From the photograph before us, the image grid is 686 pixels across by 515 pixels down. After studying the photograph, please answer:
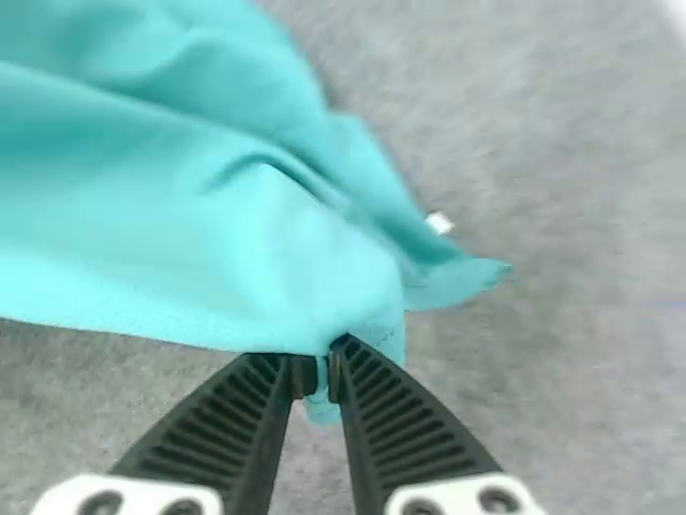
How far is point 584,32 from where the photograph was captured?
295mm

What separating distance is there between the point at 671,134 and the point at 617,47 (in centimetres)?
6.8

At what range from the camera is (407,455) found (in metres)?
0.086

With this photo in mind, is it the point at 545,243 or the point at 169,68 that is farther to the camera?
the point at 545,243

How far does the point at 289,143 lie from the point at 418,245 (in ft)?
0.279

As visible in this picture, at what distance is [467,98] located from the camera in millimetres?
282

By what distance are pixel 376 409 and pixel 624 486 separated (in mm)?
329

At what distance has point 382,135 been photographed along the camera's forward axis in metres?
0.275

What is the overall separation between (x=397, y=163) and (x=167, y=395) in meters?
0.182

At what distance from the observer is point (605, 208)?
0.311 m

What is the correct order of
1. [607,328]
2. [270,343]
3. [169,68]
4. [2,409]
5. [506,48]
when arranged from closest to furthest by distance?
[270,343], [169,68], [2,409], [506,48], [607,328]

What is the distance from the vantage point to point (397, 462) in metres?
0.085

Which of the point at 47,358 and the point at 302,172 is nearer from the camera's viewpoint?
the point at 302,172

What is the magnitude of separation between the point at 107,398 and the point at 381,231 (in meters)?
0.171

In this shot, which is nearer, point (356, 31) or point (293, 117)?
point (293, 117)

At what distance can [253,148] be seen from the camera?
20.8 centimetres

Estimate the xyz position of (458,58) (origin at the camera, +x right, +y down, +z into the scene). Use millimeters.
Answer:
(60, -114, 278)

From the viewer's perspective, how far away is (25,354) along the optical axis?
0.248 meters

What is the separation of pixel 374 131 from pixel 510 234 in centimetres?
10.6

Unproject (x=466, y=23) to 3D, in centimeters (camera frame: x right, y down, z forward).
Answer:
(6.4, -13.4, 27.7)

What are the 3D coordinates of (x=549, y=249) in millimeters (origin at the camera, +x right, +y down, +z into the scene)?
(123, -5, 306)

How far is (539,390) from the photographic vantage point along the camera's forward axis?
31.5 centimetres

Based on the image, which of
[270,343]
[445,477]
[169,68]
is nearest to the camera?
[445,477]
